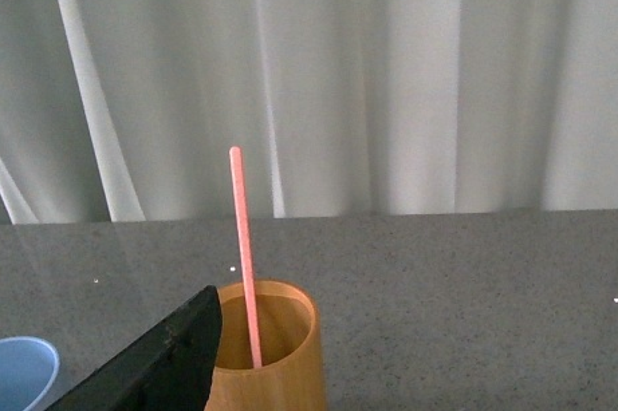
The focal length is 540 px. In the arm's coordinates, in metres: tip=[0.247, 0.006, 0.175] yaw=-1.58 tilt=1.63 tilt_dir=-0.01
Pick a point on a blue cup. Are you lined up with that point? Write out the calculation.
Blue cup: pixel (7, 379)
Where the gripper would land if lowered vertically: below the picture
Offset right in the picture ~ -0.266 m
Offset up in the picture ~ 0.172 m
Picture right, in the arm's axes = (cos(yaw), sin(yaw)) = (cos(-1.58), sin(-1.58)) = (-0.009, -1.000)
Picture up, in the arm's axes = (-sin(yaw), cos(yaw)) = (1.000, -0.009)
Move = offset right * picture right + offset up * picture up = -0.266 * (-0.009, -1.000) + 0.172 * (1.000, -0.009) = (0.174, 0.264) m
Target = tip + move = (0.247, 0.006) + (0.174, 0.264) = (0.421, 0.270) m
Length of the move = sqrt(0.174**2 + 0.264**2) = 0.316 m
Lined up (within 0.02 m)? 0.316 >= 0.02, so no
